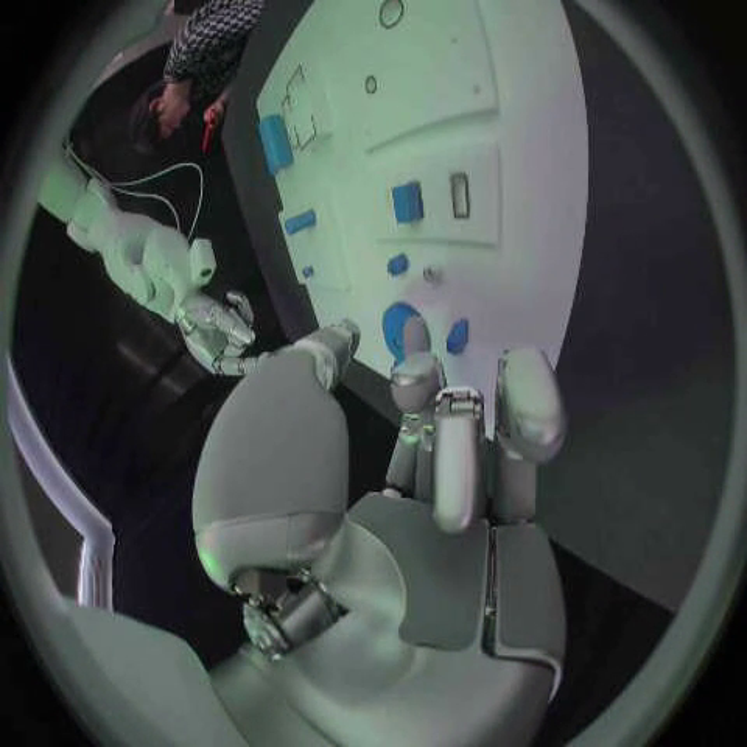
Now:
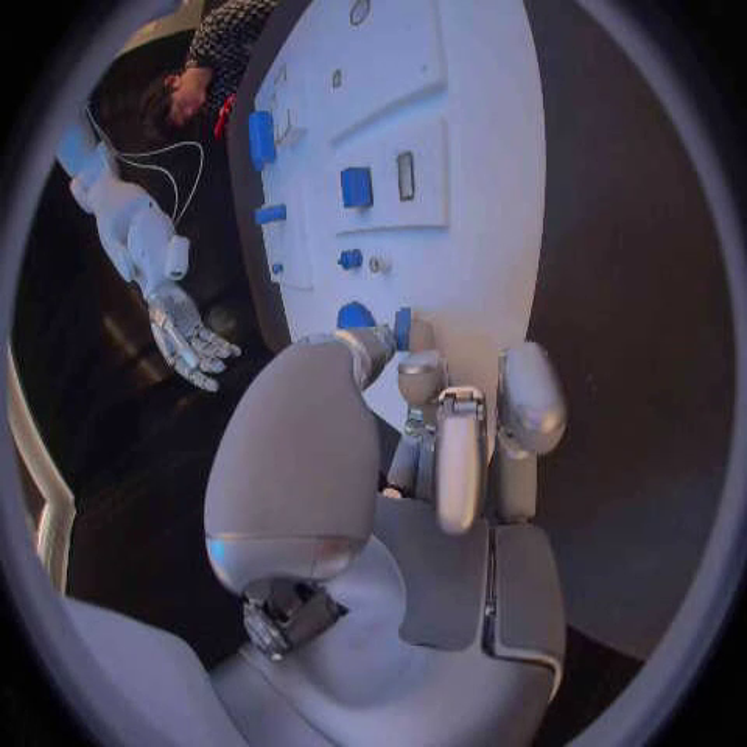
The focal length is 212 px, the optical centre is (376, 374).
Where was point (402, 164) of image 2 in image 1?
[455, 183]
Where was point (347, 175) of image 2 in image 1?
[398, 191]
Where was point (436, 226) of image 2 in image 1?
[489, 244]
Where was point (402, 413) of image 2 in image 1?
hidden
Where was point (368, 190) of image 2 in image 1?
[418, 205]
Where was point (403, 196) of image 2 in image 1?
[457, 214]
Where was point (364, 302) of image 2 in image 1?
[415, 307]
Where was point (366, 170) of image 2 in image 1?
[416, 185]
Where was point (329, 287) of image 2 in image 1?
[371, 290]
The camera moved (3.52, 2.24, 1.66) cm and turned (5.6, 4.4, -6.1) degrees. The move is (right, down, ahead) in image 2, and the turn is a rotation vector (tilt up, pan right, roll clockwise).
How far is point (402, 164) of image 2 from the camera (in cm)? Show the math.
Same point in image 1: (455, 183)
Lens distortion: too large to triangulate
Depth ~ 10.5 cm
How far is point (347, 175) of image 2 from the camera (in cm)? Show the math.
Same point in image 1: (398, 191)
Lens distortion: too large to triangulate
Depth ~ 11.7 cm
